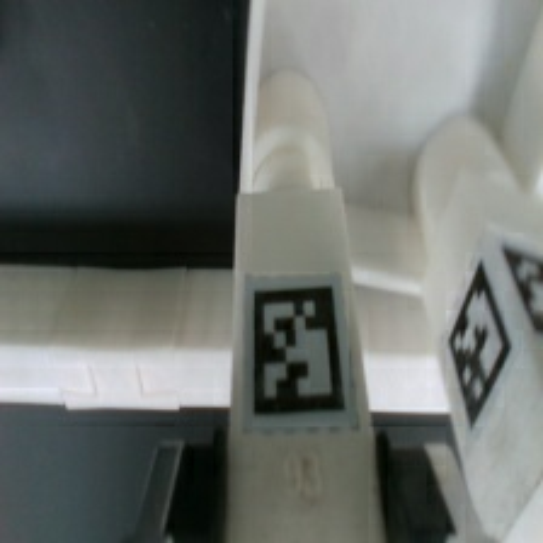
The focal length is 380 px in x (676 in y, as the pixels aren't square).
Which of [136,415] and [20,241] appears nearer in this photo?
[20,241]

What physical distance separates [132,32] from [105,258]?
6.5cm

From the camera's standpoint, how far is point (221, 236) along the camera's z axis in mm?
173

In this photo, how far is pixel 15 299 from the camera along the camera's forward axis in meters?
0.170

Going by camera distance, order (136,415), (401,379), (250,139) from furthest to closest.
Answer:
(136,415) → (401,379) → (250,139)

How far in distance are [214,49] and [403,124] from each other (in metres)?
0.075

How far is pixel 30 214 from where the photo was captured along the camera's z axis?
17.1 centimetres

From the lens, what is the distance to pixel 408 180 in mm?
160

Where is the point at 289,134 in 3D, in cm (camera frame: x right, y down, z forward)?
(0.4, -2.1, 10.7)

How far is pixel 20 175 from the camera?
0.164 m

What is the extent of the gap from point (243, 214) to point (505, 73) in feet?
0.370

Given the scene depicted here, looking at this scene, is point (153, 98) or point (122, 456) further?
point (122, 456)

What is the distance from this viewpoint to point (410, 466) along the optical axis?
0.072 meters

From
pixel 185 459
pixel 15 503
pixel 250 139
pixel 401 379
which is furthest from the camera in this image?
pixel 15 503

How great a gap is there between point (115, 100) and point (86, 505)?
172 millimetres

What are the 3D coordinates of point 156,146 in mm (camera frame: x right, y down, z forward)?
(-49, -28, 158)

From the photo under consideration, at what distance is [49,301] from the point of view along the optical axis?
0.170m

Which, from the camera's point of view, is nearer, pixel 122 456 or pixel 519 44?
pixel 519 44

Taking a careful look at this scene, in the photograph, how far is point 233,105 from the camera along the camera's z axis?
0.151 metres

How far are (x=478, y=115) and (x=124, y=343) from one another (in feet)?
0.492

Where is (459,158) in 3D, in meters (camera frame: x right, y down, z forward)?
(0.067, -0.022, 0.141)

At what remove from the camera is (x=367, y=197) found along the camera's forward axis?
163 mm

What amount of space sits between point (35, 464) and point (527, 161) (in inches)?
10.91
